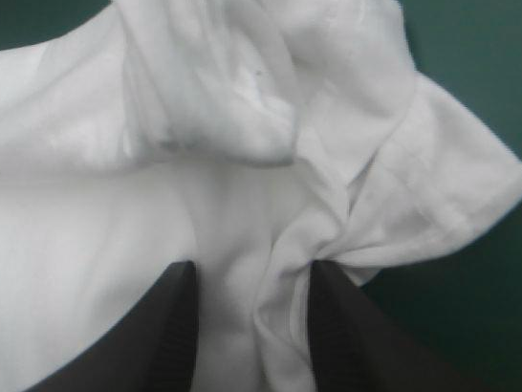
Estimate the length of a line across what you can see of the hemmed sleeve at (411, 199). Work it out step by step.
Actual size ≈ 4.3 cm
Edge pixels: (347, 265), (484, 125)
Apparent size = √((484 − 347)² + (265 − 125)²) = 196 px
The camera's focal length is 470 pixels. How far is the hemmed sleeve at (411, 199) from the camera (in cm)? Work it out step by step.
Depth = focal length × actual size ÷ apparent size = 470 × 4.3 ÷ 196 = 10.3 cm
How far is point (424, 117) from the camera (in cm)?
10.7
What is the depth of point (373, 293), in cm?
11.5
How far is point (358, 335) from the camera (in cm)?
8.4
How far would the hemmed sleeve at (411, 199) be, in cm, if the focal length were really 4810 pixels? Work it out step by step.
Depth = focal length × actual size ÷ apparent size = 4810 × 4.3 ÷ 196 = 105.5 cm
